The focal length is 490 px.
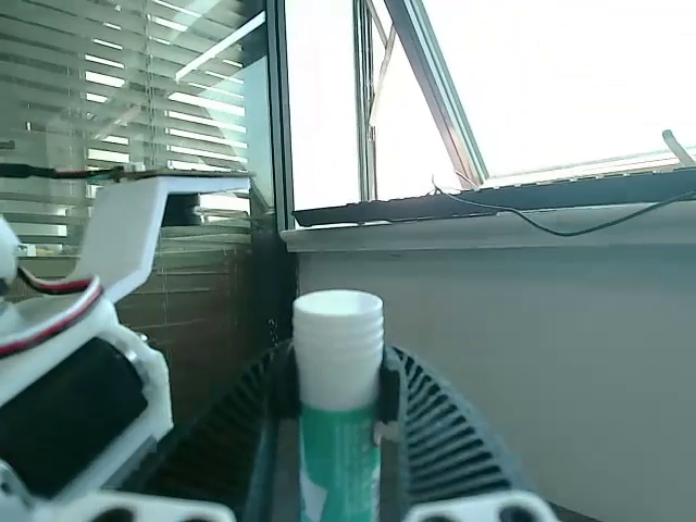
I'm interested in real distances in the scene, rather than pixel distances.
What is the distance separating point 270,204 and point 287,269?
0.100 m

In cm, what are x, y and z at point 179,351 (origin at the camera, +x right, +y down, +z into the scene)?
(-24.1, 12.1, 65.7)

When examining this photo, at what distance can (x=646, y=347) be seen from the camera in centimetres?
38.7

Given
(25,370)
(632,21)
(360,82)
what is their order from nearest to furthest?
(25,370), (632,21), (360,82)

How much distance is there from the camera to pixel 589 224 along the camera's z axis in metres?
0.380

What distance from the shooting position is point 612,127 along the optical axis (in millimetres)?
748

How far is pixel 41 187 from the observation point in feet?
1.855

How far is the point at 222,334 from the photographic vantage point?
69.4 cm

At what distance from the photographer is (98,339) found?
0.133 meters

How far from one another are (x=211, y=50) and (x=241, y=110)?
0.289 ft

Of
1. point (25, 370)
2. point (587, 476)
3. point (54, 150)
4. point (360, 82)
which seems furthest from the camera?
point (360, 82)

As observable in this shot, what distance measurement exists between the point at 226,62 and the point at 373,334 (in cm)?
69.3

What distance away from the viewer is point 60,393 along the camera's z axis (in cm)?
11.9

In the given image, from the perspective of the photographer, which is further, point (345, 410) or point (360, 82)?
point (360, 82)

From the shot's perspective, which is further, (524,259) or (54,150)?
(54,150)

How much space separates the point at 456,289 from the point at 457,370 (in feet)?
0.293

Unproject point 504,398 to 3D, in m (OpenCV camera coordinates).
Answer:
(0.144, 0.137, 0.492)

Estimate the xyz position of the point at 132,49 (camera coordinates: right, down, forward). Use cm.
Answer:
(-29.1, -27.1, 62.8)

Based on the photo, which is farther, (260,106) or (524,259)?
(260,106)

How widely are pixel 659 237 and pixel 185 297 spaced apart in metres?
0.550

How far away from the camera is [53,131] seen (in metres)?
0.574

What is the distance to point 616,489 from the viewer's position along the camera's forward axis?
0.417 m

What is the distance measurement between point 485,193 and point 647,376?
0.198 meters
